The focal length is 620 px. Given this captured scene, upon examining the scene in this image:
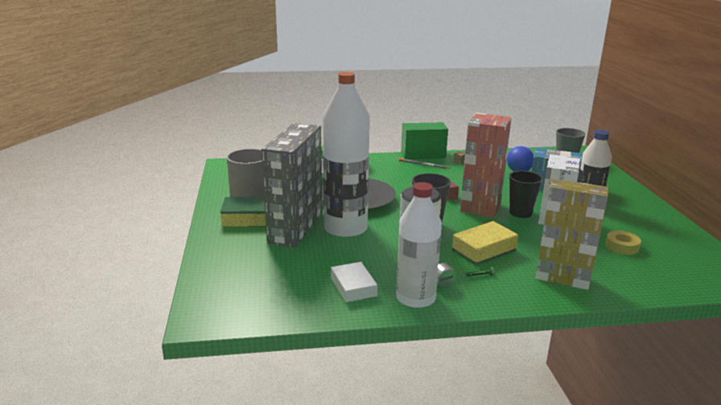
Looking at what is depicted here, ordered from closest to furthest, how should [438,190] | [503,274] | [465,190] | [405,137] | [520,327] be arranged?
[520,327] < [503,274] < [438,190] < [465,190] < [405,137]

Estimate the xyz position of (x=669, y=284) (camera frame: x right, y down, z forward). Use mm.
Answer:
(536, 142, 1068)

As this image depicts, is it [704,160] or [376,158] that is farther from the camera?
[376,158]

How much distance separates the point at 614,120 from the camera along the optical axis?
1.569 m

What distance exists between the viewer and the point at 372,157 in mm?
1598

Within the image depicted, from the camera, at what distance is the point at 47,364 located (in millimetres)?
2011

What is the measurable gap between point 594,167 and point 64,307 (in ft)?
6.372

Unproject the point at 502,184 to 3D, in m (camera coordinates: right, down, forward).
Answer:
(0.303, -0.039, 1.315)

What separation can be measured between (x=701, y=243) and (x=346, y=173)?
705 mm

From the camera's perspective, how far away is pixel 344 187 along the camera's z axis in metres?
1.163

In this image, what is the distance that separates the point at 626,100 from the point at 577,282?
2.186ft

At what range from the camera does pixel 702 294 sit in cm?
104.0

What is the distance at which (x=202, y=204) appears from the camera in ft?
4.364

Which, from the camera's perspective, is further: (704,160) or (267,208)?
(704,160)

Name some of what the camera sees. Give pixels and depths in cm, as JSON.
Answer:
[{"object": "cup", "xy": [569, 140], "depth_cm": 154.2}, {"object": "bottle", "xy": [418, 250], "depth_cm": 94.9}, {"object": "box", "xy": [292, 183], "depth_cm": 110.7}]

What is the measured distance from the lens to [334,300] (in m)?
1.007

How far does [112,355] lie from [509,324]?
1551mm

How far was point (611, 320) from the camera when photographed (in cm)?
99.9
